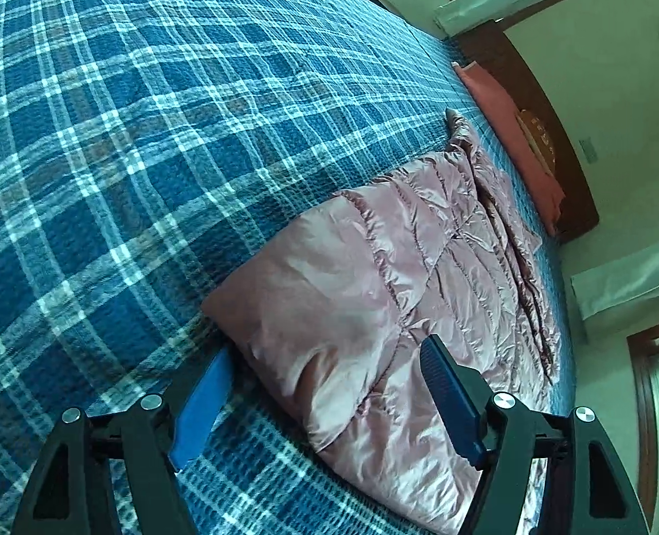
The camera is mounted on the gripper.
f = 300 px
<question>Locate the blue plaid bed with one point.</question>
<answer>x=98, y=151</answer>
<question>How far into the scene is pixel x=157, y=329, counting from the camera?</question>
<answer>11.6 cm</answer>
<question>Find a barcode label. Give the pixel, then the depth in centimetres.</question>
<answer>no barcode label in this image</answer>
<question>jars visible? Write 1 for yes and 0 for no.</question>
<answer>0</answer>
